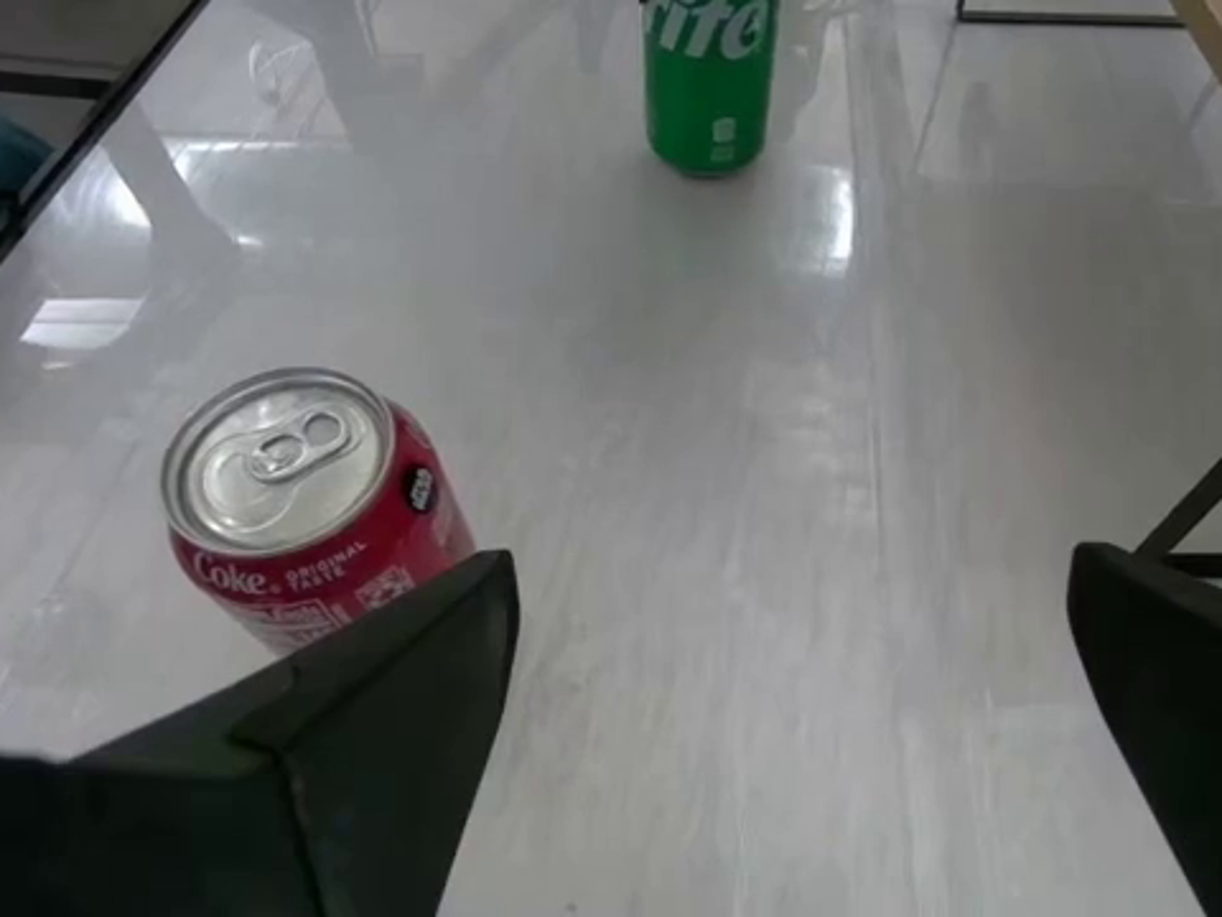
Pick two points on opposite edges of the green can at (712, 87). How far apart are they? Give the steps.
True size ≈ 6.4 cm
Opposite edges: (645, 87), (770, 87)
Size in pixels = 770 − 645 = 125 px
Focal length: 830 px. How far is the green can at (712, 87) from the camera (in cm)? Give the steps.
Distance from the camera = focal length × true size / size in pixels = 830 × 6.4 / 125 = 42.5 cm
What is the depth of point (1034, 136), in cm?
48.7
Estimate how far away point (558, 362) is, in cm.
38.1
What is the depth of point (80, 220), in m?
0.425
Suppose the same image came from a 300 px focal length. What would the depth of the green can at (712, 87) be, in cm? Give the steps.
Distance from the camera = focal length × true size / size in pixels = 300 × 6.4 / 125 = 15.4 cm
